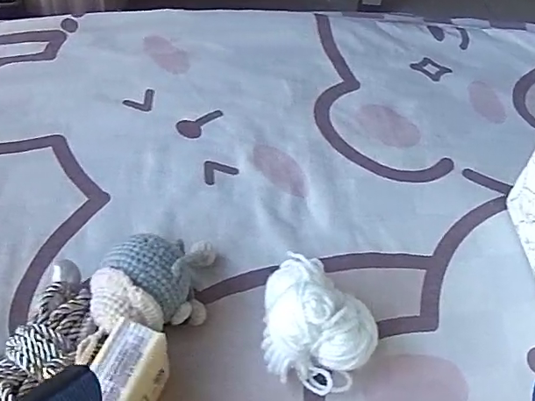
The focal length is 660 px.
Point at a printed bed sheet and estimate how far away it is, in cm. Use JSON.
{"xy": [188, 141], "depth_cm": 44.6}
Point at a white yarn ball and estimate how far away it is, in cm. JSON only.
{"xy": [319, 317], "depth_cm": 32.4}
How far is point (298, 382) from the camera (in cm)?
35.0
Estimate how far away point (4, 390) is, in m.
0.282
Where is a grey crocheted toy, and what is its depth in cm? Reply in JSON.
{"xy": [153, 277], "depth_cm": 32.5}
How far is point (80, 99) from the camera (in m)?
0.458
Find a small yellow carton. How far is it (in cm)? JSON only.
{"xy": [131, 391], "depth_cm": 28.2}
